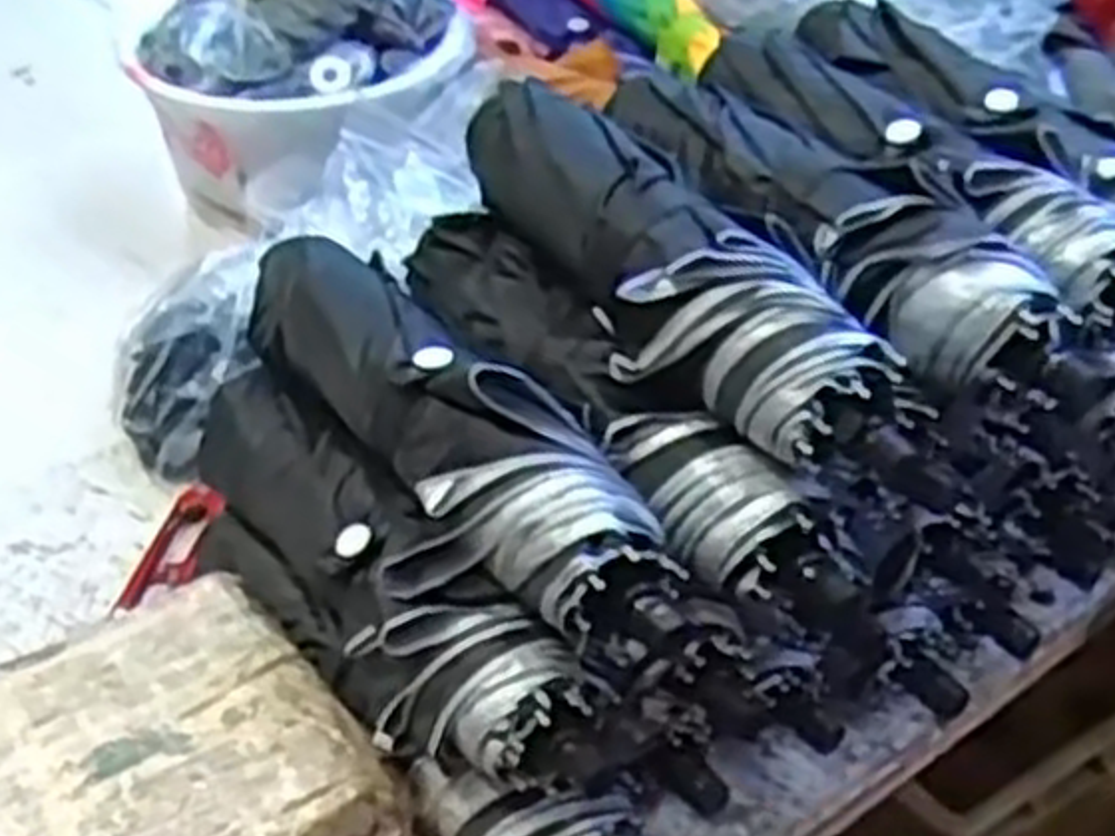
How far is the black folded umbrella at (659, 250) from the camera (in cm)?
45.4
